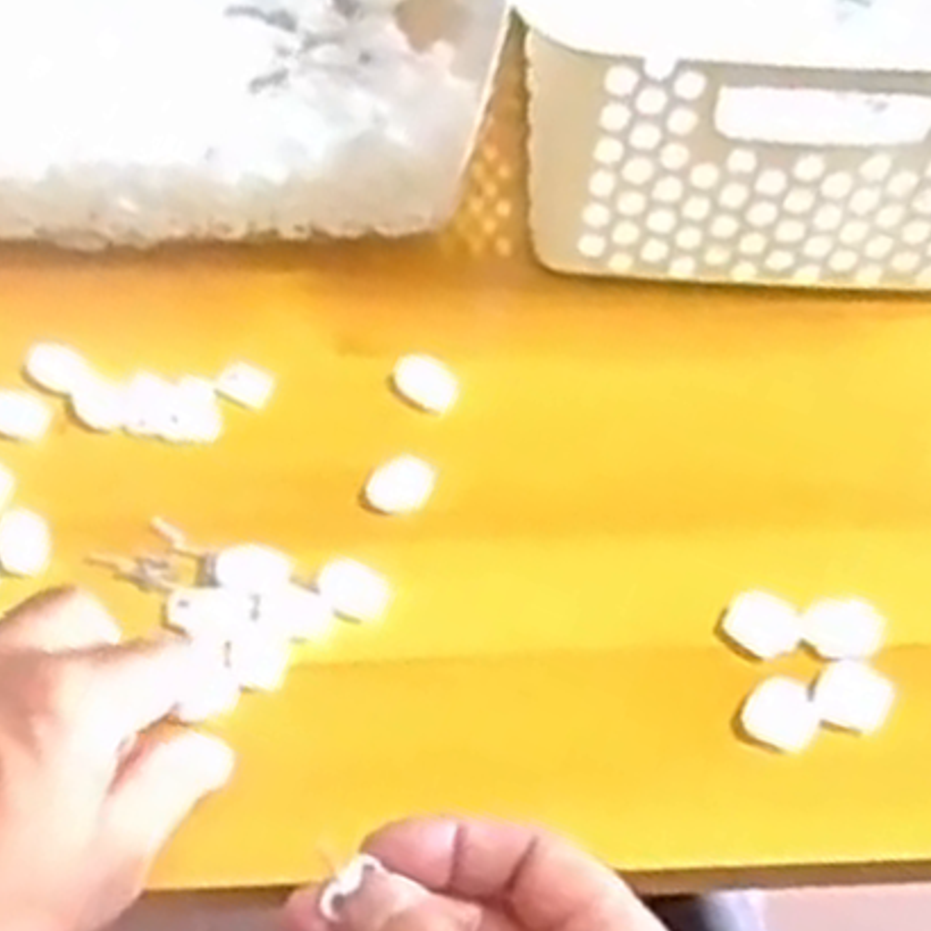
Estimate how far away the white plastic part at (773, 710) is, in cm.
51.4
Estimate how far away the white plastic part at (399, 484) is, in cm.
57.8
